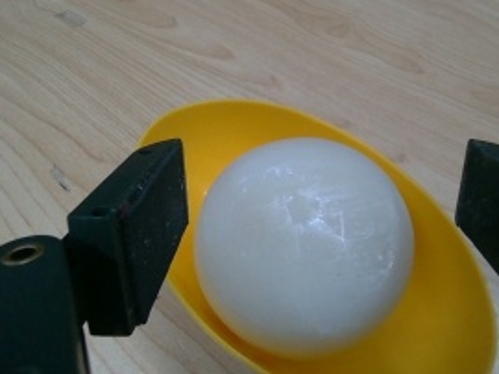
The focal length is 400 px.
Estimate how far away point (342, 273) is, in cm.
10.6
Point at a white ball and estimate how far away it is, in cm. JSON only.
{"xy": [305, 236], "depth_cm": 11.0}
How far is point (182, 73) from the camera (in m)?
0.24
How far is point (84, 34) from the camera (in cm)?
25.7
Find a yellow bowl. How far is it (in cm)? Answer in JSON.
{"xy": [435, 337], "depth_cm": 11.5}
